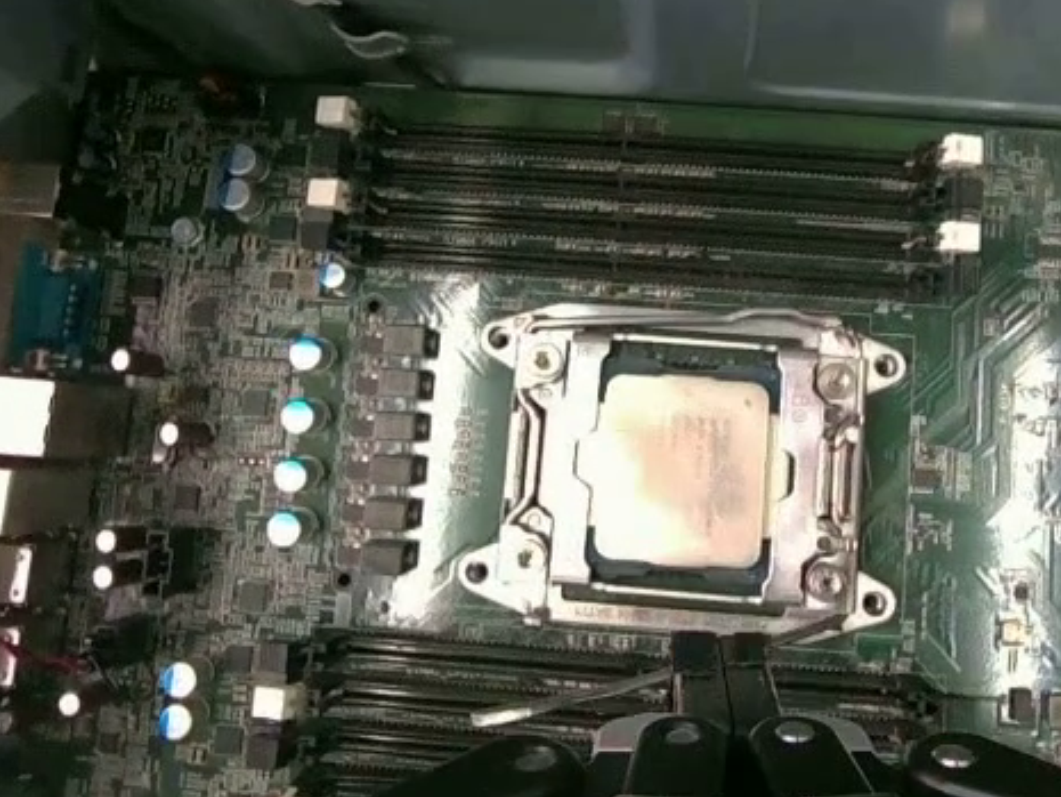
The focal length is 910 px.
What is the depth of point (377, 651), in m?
0.210
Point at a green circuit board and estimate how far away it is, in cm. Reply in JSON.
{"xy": [1039, 382], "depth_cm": 21.8}
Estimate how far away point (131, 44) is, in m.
0.210
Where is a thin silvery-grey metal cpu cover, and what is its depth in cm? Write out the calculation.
Location: (541, 451)
Edges: (667, 634), (691, 313)
Size in the image = sqrt((691 - 667)^2 + (634 - 313)^2) = 322 px
Actual size: about 7.5 cm
Distance = focal length * actual size / size in the image = 910 * 7.5 / 322 = 21.2 cm
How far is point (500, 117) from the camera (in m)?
0.228
